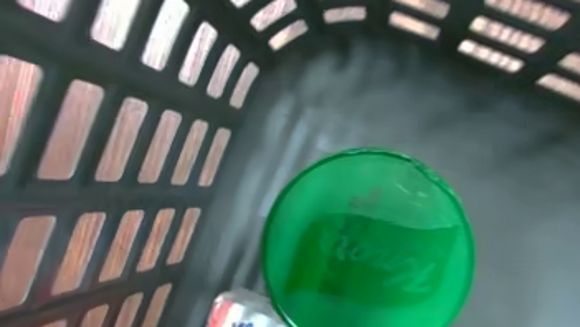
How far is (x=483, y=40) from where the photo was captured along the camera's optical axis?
202 millimetres

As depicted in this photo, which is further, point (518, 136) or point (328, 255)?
point (518, 136)

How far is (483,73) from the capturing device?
0.758ft

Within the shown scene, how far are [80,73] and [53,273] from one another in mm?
58

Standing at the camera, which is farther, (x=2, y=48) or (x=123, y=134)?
(x=123, y=134)

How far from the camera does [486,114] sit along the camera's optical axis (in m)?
0.234

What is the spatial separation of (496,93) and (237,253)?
0.138m

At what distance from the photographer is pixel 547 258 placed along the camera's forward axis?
226 millimetres

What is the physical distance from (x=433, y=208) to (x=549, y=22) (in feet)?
0.244

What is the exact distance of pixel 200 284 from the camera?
0.818ft

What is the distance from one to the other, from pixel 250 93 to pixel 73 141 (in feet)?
0.337

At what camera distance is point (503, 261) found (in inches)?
9.04

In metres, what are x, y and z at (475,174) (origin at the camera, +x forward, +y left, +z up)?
(0.234, -0.084, -0.005)

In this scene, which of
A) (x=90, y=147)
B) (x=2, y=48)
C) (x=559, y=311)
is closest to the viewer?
(x=2, y=48)

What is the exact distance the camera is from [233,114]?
23.1 centimetres

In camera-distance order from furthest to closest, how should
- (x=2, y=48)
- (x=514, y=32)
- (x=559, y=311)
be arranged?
(x=559, y=311) → (x=514, y=32) → (x=2, y=48)

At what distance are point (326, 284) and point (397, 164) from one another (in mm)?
42

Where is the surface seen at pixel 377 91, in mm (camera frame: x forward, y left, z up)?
(244, -40, 33)

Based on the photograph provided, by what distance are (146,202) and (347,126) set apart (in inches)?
3.82

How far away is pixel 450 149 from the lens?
9.31 inches

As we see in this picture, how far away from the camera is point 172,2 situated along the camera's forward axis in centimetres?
15.9

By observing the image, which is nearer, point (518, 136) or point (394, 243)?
point (394, 243)

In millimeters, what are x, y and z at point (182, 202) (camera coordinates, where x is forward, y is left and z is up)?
(218, 41, -15)
